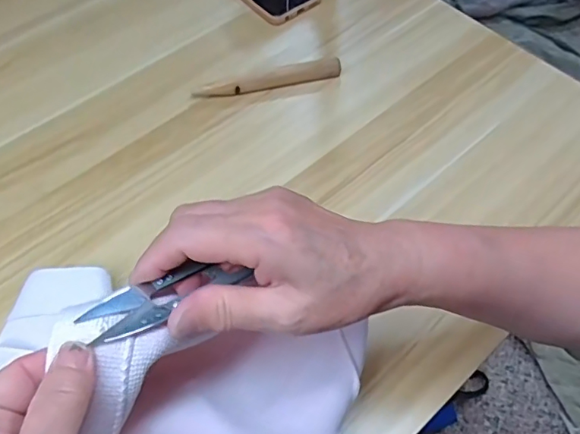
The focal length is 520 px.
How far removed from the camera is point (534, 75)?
1.838ft

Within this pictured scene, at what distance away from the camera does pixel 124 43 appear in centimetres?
58.8

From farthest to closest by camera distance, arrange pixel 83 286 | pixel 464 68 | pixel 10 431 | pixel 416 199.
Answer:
1. pixel 464 68
2. pixel 416 199
3. pixel 83 286
4. pixel 10 431

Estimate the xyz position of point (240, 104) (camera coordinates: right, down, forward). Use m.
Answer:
(-0.051, -0.117, 0.534)

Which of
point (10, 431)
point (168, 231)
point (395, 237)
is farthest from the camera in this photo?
point (395, 237)

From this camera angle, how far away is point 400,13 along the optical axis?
62.0cm

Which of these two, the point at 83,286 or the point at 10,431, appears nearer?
the point at 10,431

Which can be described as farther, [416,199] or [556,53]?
[556,53]

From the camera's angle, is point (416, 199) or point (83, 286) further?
point (416, 199)

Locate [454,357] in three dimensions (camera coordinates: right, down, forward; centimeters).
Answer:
(13.0, 11.1, 40.8)

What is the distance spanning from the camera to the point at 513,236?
29.0cm

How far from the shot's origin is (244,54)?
1.849 ft

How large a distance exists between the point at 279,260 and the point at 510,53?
0.482 metres

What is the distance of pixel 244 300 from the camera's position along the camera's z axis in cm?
23.0

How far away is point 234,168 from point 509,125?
0.288 meters

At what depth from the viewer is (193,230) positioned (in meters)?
0.222

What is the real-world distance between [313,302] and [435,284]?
68 millimetres

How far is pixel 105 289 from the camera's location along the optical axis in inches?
16.10

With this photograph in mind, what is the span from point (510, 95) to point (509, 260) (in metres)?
0.341

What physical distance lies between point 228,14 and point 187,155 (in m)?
0.209

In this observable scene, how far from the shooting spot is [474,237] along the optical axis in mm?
276

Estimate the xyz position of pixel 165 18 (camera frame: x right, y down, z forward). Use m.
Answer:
(-0.147, -0.235, 0.611)
